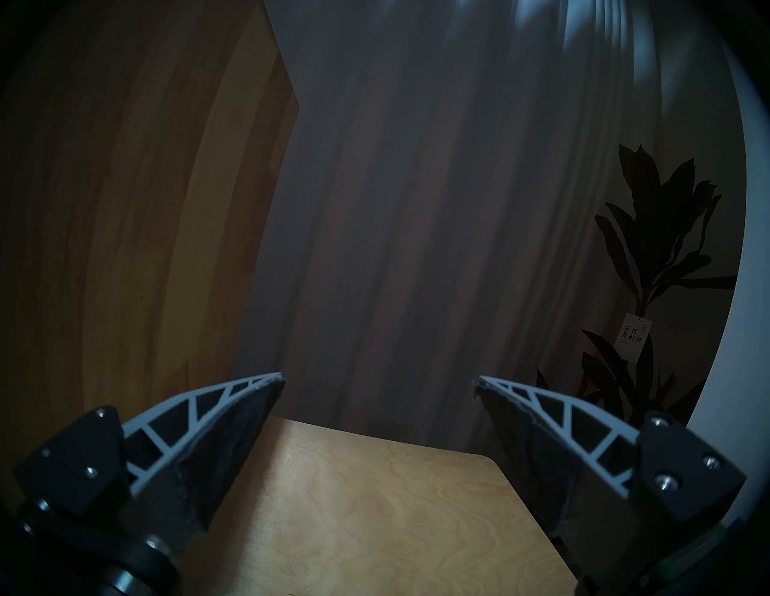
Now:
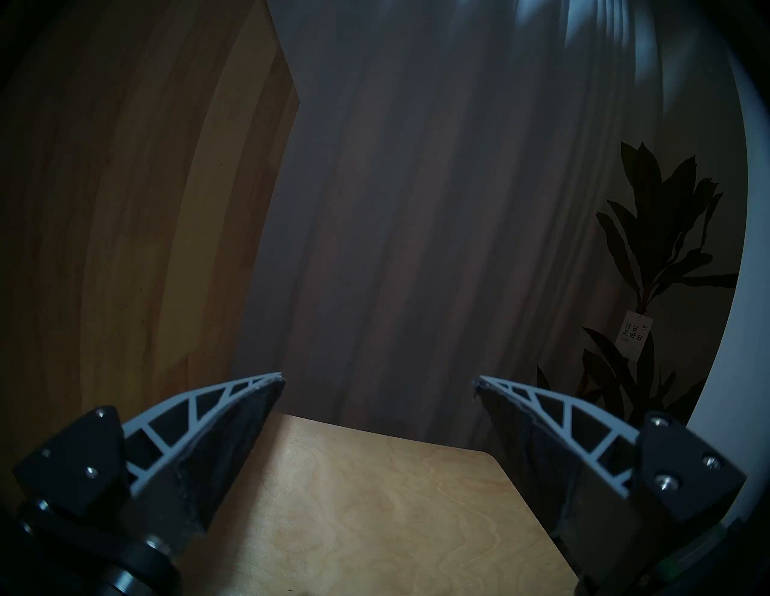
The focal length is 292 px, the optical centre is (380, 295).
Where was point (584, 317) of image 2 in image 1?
[583, 319]
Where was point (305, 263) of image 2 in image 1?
[305, 266]
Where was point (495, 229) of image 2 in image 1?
[494, 232]
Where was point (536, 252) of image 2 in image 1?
[535, 254]
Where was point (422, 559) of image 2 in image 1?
[422, 563]
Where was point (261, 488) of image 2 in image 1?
[261, 493]
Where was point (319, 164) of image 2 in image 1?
[318, 167]
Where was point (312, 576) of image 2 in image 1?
[313, 581]
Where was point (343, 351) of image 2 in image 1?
[343, 355]
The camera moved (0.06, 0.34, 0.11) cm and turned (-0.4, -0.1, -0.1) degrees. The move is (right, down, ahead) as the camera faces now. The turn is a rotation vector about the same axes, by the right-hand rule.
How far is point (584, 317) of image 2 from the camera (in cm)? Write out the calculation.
In image 1: (583, 319)
Lens distortion: too large to triangulate
Depth by eye ≈ 98.5 cm
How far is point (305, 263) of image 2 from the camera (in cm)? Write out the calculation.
In image 1: (305, 266)
Lens distortion: small
Without the rotation = (305, 266) rotated by (0.4, 0.1, 0.1) degrees = (306, 264)
Parallax in x = 306 - 305 = 1 px, too small to triangulate
Depth by eye ≈ 89.7 cm
